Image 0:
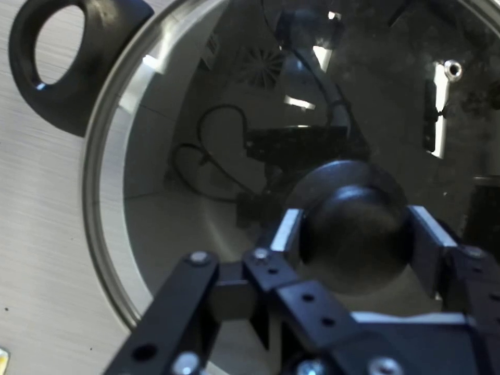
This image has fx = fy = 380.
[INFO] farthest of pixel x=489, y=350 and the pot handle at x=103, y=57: the pot handle at x=103, y=57
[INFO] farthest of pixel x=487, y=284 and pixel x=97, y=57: pixel x=97, y=57
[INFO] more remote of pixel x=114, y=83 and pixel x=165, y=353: pixel x=114, y=83
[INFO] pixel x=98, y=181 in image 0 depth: 21.0cm
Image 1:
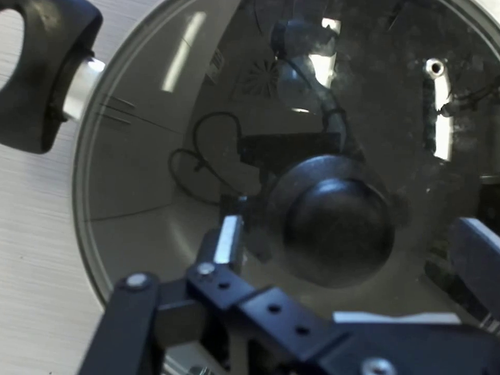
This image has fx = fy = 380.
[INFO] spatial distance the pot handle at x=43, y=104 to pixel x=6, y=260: 18.2cm
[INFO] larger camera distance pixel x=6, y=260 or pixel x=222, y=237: pixel x=6, y=260
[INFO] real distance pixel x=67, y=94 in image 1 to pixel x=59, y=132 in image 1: 10.5cm
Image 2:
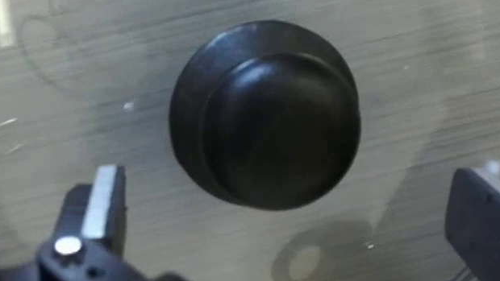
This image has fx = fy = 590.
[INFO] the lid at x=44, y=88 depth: 20.7cm
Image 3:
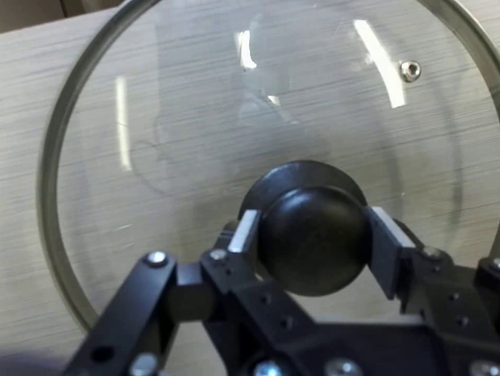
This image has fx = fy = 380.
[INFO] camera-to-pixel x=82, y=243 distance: 24.4cm
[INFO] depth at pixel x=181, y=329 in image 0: 9.1cm
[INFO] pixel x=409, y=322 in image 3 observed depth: 9.5cm
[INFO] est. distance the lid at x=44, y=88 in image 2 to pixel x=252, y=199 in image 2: 9.0cm
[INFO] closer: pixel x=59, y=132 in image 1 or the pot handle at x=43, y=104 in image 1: the pot handle at x=43, y=104 in image 1
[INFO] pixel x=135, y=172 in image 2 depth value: 22.2cm
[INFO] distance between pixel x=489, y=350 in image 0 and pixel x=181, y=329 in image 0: 6.6cm
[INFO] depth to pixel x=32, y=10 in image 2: 19.9cm
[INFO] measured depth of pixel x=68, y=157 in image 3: 23.1cm
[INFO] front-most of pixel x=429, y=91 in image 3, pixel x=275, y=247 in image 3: pixel x=275, y=247 in image 3
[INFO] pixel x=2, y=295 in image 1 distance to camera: 32.6cm
